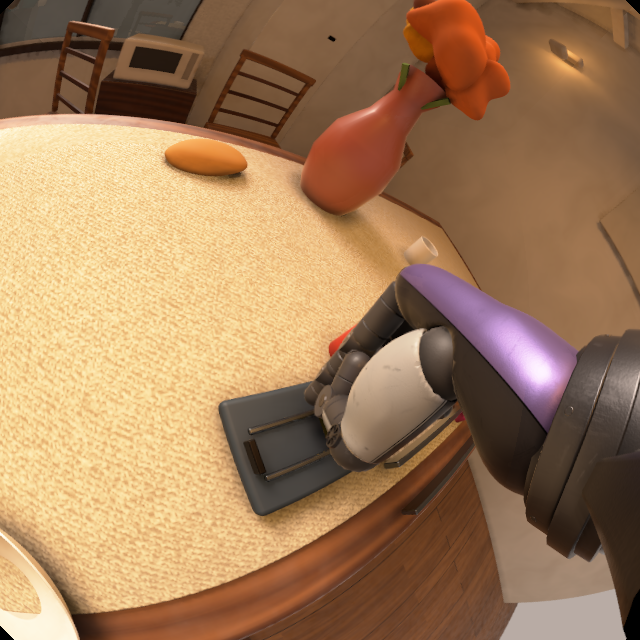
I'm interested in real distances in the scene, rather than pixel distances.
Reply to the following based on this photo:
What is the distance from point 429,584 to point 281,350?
6.014 ft

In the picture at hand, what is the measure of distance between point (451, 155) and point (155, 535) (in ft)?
8.065

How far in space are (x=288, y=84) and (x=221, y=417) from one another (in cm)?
255.7

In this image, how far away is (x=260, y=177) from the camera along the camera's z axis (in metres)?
0.535

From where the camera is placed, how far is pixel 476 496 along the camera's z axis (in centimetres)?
156.5

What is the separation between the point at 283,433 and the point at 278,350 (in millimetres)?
117

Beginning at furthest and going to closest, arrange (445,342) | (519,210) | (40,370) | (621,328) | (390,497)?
(519,210)
(621,328)
(390,497)
(40,370)
(445,342)

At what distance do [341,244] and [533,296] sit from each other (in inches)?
61.40

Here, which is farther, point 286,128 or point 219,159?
point 286,128

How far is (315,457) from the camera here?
27.1cm

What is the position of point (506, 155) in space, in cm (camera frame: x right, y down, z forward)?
(134.7, -118.8, 133.5)

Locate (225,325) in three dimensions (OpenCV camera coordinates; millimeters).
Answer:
(-119, 7, 322)

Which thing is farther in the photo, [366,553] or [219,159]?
[219,159]

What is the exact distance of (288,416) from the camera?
0.284m

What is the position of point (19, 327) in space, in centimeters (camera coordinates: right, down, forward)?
(-32.5, 0.8, 15.5)

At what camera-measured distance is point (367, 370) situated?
141 millimetres

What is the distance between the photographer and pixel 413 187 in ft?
6.508

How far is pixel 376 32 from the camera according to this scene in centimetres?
132.3

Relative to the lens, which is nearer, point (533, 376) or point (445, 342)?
point (533, 376)

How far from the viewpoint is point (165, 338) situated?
0.268 m

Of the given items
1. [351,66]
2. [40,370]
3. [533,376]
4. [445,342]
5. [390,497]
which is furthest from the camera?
[351,66]

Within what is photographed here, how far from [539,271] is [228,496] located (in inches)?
76.22

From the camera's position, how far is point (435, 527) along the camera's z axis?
47.68 inches
